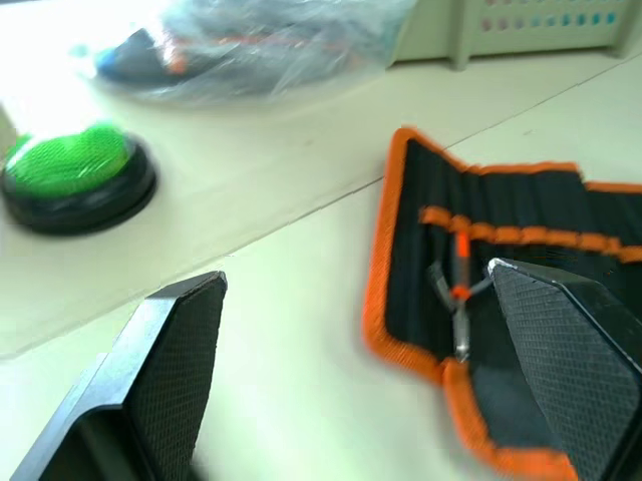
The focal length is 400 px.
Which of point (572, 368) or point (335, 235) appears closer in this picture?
point (572, 368)

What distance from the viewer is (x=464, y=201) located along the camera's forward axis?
25.1 centimetres

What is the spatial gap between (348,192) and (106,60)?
0.718 feet

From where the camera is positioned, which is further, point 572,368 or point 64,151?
point 64,151

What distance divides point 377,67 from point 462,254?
223 mm

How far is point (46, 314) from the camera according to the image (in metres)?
0.188

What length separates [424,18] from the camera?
344mm

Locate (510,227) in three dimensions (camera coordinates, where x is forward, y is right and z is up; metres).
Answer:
(0.234, 0.112, 0.007)

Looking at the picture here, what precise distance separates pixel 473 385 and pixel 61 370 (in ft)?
0.581

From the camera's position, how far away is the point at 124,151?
23.2cm

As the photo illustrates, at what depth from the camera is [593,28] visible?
38.4 centimetres

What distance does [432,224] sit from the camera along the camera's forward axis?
226 millimetres

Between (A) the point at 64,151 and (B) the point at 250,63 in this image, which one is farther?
(B) the point at 250,63

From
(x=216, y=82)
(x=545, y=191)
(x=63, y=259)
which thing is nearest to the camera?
(x=63, y=259)

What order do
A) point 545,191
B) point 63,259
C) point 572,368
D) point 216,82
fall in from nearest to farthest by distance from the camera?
point 572,368, point 63,259, point 545,191, point 216,82

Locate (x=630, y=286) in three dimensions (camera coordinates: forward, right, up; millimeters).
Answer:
(213, 170, -26)

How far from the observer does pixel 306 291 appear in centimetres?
20.4

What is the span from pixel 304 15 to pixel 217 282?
0.929ft

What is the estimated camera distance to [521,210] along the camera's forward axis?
0.796ft

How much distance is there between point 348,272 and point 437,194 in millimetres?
81

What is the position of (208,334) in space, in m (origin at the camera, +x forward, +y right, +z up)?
(0.088, -0.025, -0.021)

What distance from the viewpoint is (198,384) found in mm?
80

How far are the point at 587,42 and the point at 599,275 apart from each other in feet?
1.005
